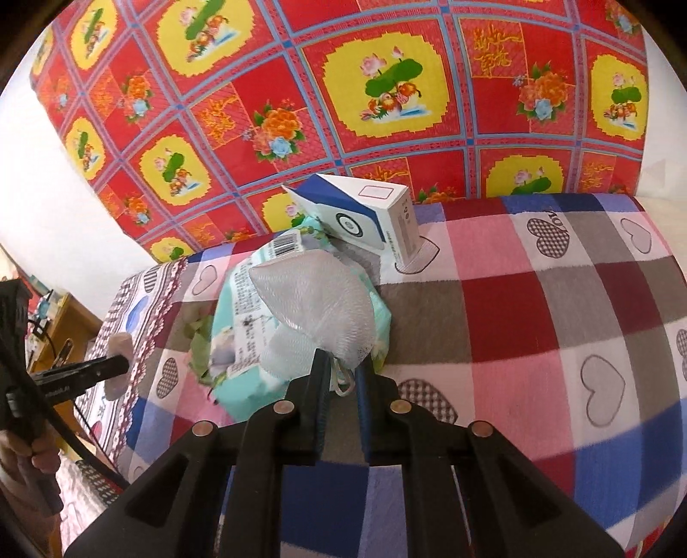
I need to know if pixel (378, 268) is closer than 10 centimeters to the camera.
no
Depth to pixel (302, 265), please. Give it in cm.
about 10.4 centimeters
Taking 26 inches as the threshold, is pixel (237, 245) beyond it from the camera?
no
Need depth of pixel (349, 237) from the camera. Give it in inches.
about 11.0 inches
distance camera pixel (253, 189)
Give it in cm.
about 31.4 centimeters
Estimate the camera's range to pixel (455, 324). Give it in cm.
about 19.8 centimeters
